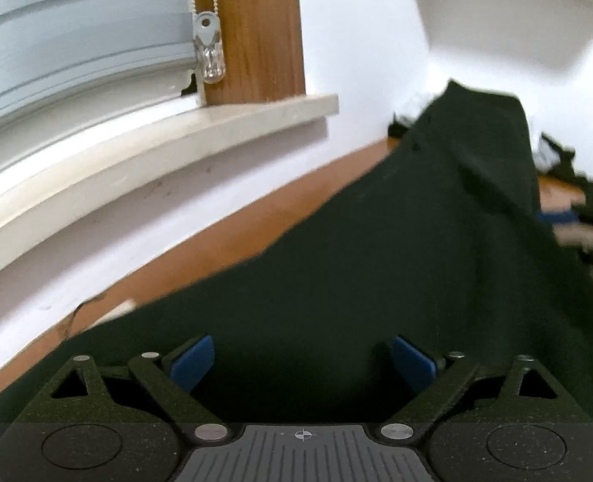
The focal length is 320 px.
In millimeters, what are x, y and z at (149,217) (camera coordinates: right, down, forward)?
(-140, -24, 277)

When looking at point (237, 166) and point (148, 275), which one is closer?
point (148, 275)

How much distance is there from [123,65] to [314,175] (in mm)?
293

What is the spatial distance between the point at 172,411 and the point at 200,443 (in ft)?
0.052

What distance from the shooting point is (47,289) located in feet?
0.669

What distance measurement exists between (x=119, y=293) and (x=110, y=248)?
0.135 ft

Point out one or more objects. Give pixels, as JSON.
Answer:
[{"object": "dark garment", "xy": [381, 268]}]

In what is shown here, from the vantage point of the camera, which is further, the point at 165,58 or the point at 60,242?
the point at 165,58

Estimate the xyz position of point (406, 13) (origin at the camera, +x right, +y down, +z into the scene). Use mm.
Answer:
(247, -531, 558)

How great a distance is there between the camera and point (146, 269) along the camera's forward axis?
0.277 meters

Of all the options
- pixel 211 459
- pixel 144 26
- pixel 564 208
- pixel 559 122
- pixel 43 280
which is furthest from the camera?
pixel 559 122

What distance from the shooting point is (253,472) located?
0.044 meters

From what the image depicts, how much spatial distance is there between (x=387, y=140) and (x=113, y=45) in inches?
20.59

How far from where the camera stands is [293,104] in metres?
0.331

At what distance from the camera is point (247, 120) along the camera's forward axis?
0.289 m

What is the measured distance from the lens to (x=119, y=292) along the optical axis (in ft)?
0.815

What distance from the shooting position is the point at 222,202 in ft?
1.128

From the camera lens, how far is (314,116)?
0.367 metres
